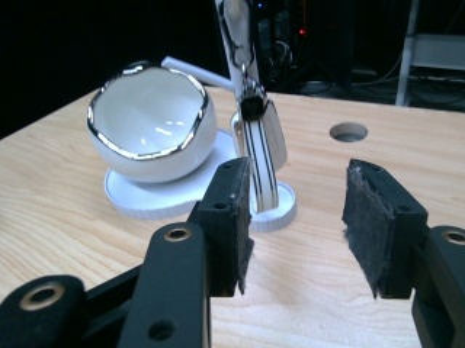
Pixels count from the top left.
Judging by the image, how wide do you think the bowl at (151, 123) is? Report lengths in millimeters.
126 millimeters

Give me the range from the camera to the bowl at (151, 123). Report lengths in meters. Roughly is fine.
0.39 meters

